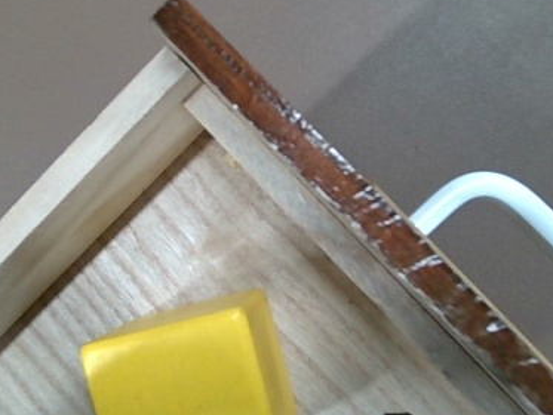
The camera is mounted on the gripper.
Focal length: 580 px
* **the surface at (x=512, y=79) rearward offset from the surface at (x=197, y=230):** 9.9 cm
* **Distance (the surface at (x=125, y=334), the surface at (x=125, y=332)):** 0.2 cm
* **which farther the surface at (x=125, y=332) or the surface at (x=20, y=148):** the surface at (x=20, y=148)
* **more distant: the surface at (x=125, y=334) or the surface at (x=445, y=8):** the surface at (x=445, y=8)
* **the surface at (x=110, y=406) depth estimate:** 14.8 cm
